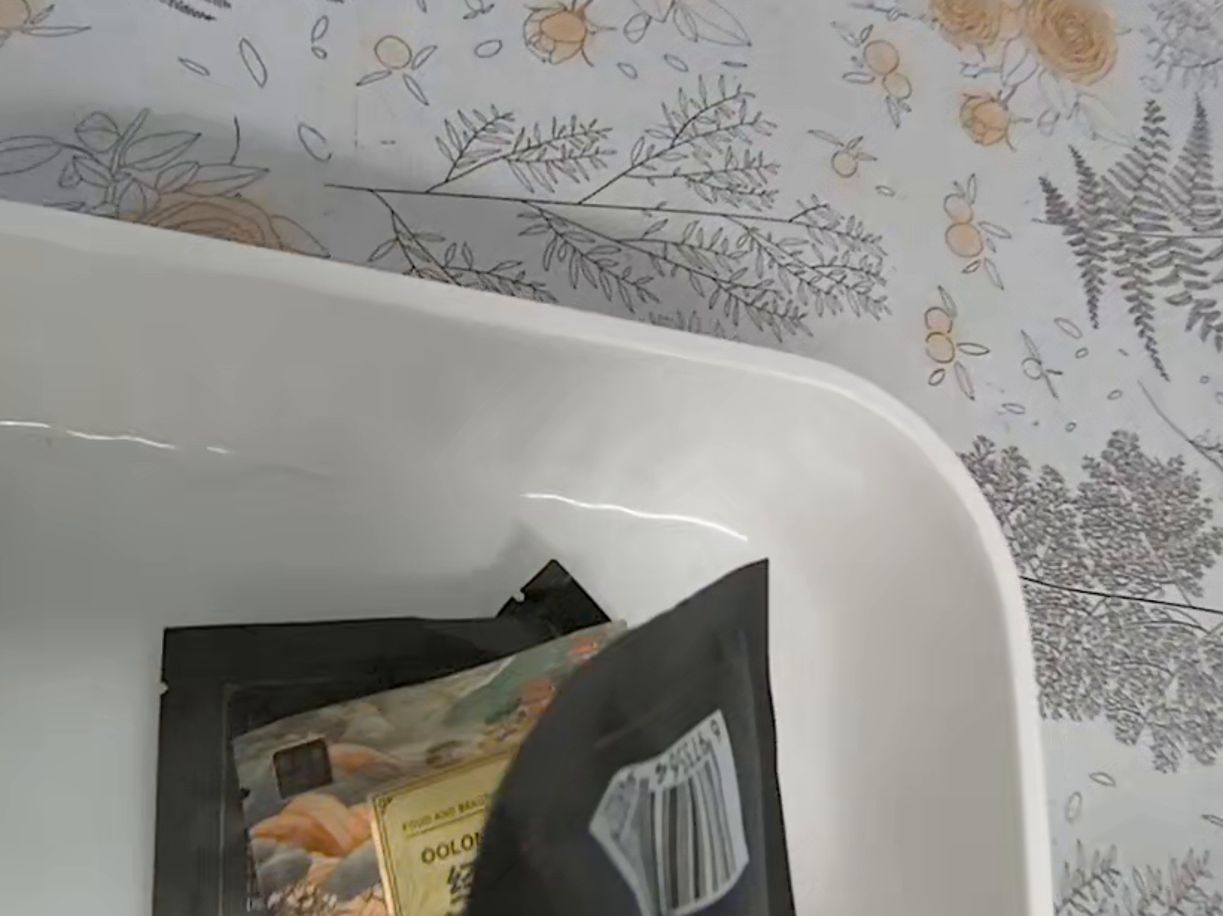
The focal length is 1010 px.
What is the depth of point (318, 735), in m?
0.18
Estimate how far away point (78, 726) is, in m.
0.19
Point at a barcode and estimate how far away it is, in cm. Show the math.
Location: (669, 809)
Edge pixels: (648, 760), (727, 892)
Span in pixels = sqrt((727 - 648)^2 + (892 - 760)^2) = 154 px
Physical span: about 1.5 cm
Distance = focal length * physical span / span in pixels = 1010 * 1.5 / 154 = 9.8 cm
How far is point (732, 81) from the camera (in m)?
0.29
